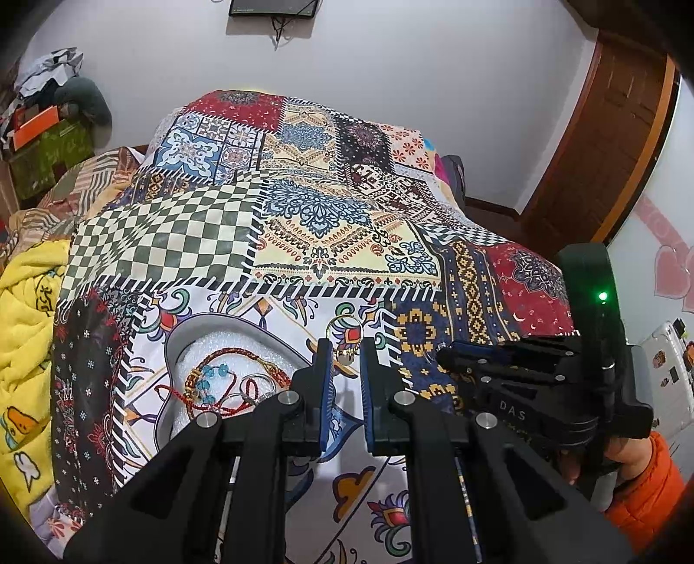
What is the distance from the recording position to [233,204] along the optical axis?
0.750 feet

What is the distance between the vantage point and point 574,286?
0.09 m

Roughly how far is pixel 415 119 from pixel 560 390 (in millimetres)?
1581

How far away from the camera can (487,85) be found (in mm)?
1135

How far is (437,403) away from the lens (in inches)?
6.91

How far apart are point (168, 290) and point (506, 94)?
1.95m

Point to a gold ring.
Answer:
(345, 330)

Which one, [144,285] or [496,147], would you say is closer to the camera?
[144,285]

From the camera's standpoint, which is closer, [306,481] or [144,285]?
[306,481]

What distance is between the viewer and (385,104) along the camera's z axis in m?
1.22

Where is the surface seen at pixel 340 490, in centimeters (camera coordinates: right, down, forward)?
(-0.4, 12.2, 11.9)

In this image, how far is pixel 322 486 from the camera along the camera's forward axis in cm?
11.8

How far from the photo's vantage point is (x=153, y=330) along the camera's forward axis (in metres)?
0.15

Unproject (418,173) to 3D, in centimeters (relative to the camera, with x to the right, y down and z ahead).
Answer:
(18.5, -27.7, 64.1)

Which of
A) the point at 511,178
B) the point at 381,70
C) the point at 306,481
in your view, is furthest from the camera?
the point at 511,178

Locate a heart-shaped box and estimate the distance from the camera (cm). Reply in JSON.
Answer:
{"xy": [182, 343], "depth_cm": 13.1}

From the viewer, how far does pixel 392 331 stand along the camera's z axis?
0.22 m

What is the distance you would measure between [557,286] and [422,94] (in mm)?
1397

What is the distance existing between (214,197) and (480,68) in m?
1.69
